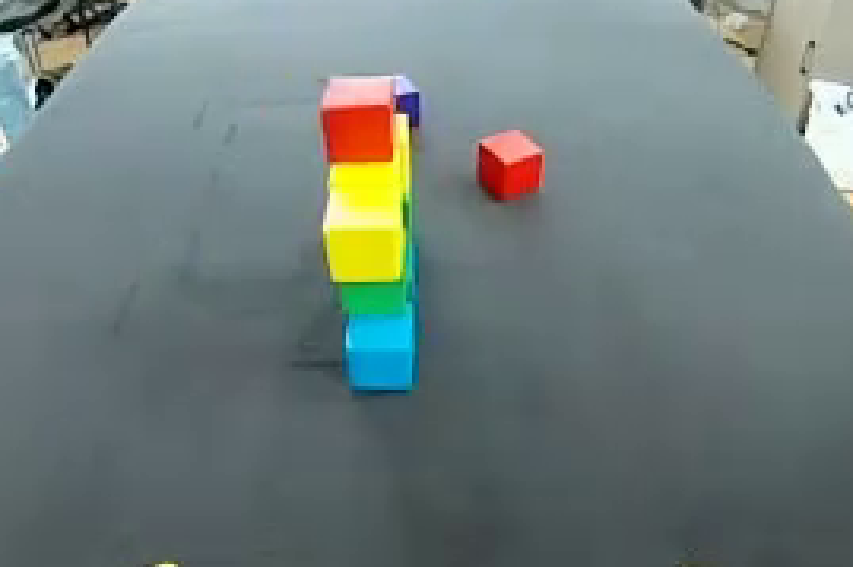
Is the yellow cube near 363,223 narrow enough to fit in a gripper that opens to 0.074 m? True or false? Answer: true
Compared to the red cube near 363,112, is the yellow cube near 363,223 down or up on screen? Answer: down
